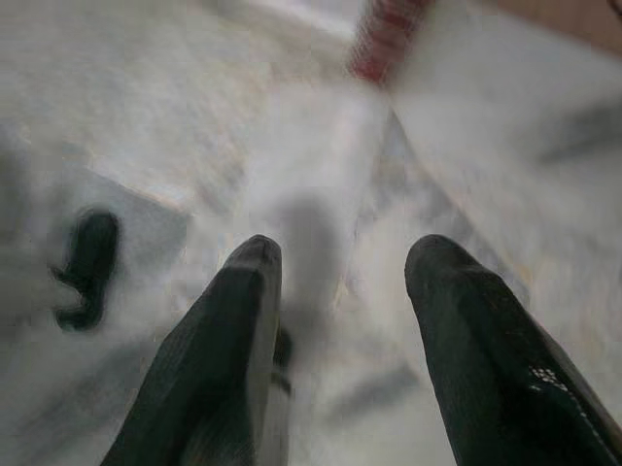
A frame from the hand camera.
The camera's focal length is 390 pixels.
point (520, 208) distance from viewpoint (cm) ... 68.6
point (362, 59) camera distance (cm) ... 61.0
point (137, 239) or point (619, 229) in front ... point (137, 239)
point (354, 428) range from camera (cm) ... 62.4
